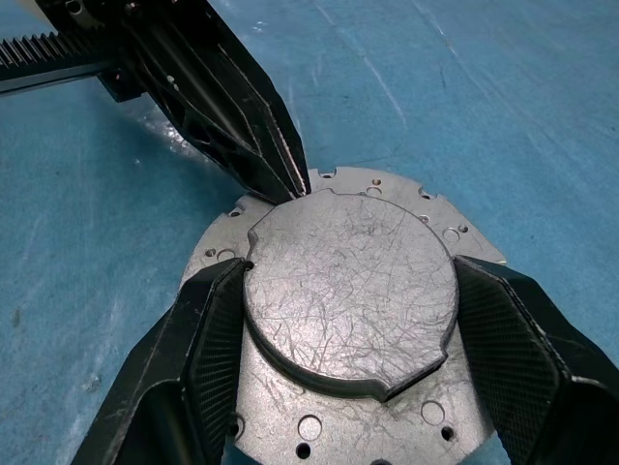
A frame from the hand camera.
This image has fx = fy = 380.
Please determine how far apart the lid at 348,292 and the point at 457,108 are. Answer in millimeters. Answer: 161 mm
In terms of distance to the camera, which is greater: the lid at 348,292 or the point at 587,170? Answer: the point at 587,170
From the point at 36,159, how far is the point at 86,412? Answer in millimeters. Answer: 122 mm
